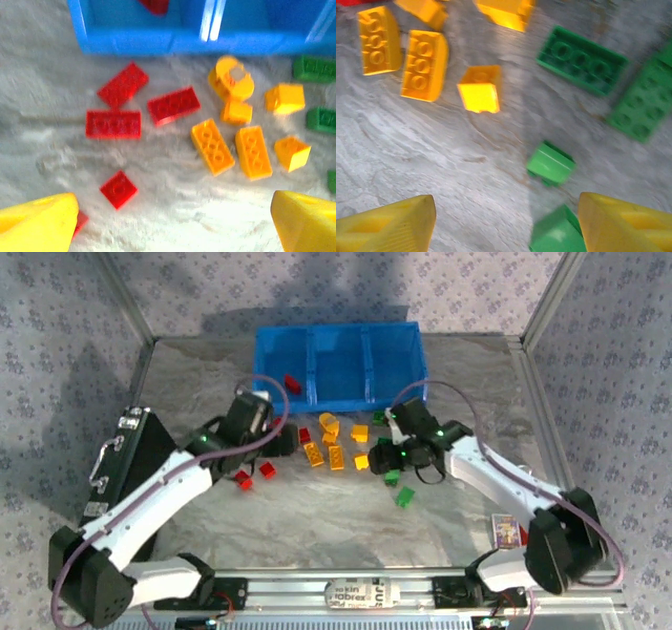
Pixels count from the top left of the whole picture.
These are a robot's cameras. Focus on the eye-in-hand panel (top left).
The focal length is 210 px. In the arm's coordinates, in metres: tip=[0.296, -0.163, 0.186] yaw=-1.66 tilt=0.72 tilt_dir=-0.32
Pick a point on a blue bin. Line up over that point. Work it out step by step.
Blue bin: at (132, 42)
Spot straight below the gripper: (146, 188)
Gap right in the image: about -0.026 m
Gap up in the image: about 0.168 m
Image right, in the arm's axes = (cos(yaw), sin(yaw)) = (cos(-1.66), sin(-1.66)) = (-0.089, -0.996)
Image up, in the arm's axes = (-sin(yaw), cos(yaw)) = (0.996, -0.089)
Move = gap right * image right + gap up * image up = -0.026 * (-0.089, -0.996) + 0.168 * (0.996, -0.089) = (0.170, 0.011) m
Target = tip + move = (0.296, -0.163) + (0.170, 0.011) = (0.466, -0.152) m
Length of the move = sqrt(0.170^2 + 0.011^2) = 0.170 m
Lined up before moving (within 0.02 m)? 0.170 >= 0.02, so no
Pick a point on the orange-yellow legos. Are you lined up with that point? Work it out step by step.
Orange-yellow legos: at (253, 152)
Spot straight below the gripper: (146, 188)
Gap right in the image: about 0.138 m
Gap up in the image: about 0.046 m
Image right, in the arm's axes = (cos(yaw), sin(yaw)) = (cos(-1.66), sin(-1.66)) = (-0.089, -0.996)
Image up, in the arm's axes = (-sin(yaw), cos(yaw)) = (0.996, -0.089)
Move = gap right * image right + gap up * image up = 0.138 * (-0.089, -0.996) + 0.046 * (0.996, -0.089) = (0.034, -0.142) m
Target = tip + move = (0.296, -0.163) + (0.034, -0.142) = (0.330, -0.305) m
Length of the move = sqrt(0.034^2 + (-0.142)^2) = 0.146 m
Lined up (within 0.02 m)? 0.146 >= 0.02, so no
